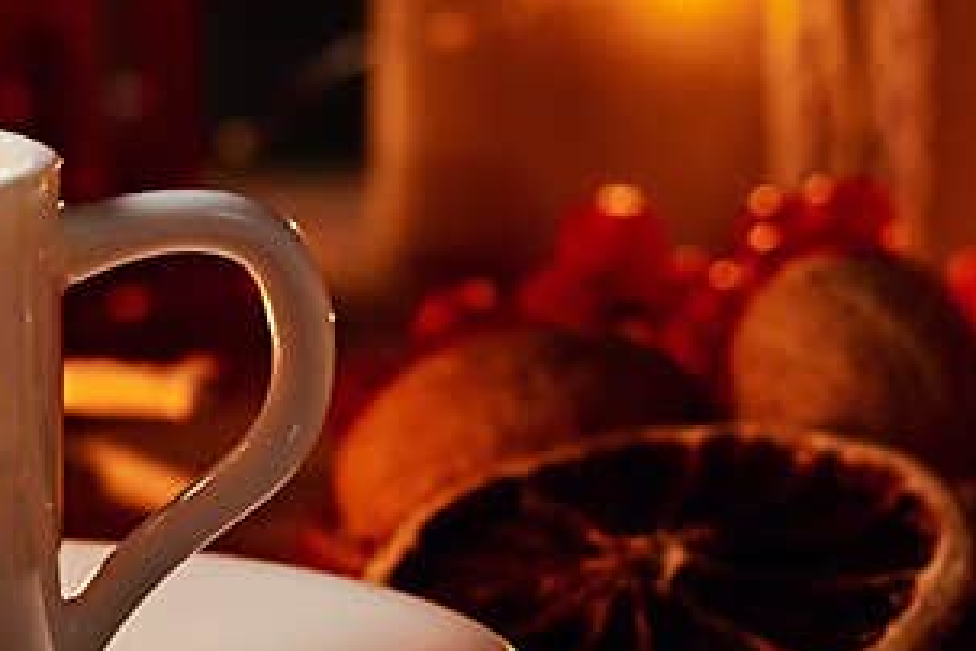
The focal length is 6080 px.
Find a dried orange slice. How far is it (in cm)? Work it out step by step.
Pixel: (700, 581)
Opposite edges: (378, 581), (971, 581)
Size in pixels = 971 - 378 = 593 px
Real size ~ 5.5 cm
Depth = focal length * real size / size in pixels = 6080 * 5.5 / 593 = 56.4 cm
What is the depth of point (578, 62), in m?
0.754
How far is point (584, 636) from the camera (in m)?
0.566
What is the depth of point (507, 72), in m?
0.760
